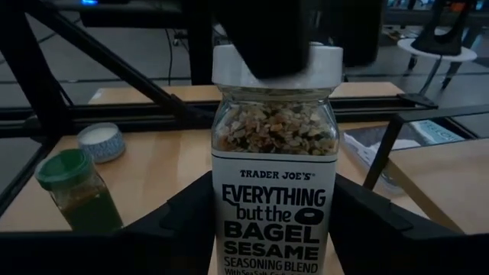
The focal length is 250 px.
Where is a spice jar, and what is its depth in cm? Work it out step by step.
Position in the image: (276, 137)
Opposite edges: (212, 159), (335, 160)
Size in pixels = √((335 − 212)² + (160 − 159)²) = 123 px
True size ≈ 3.9 cm
Distance = focal length × true size / size in pixels = 250 × 3.9 / 123 = 7.9 cm
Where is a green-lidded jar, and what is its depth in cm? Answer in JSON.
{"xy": [69, 178], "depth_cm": 21.6}
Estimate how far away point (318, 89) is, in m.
0.07
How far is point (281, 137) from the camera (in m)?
0.08
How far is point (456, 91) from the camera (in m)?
2.56
